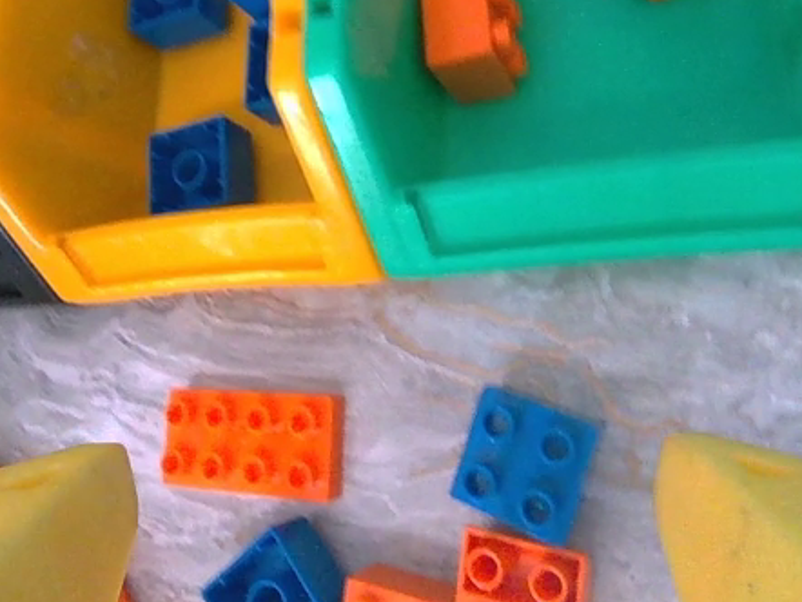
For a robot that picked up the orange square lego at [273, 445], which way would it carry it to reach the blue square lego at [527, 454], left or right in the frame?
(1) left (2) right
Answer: 2
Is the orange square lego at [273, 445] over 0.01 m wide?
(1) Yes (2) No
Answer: 1
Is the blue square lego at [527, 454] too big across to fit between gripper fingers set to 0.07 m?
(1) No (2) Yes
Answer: 1
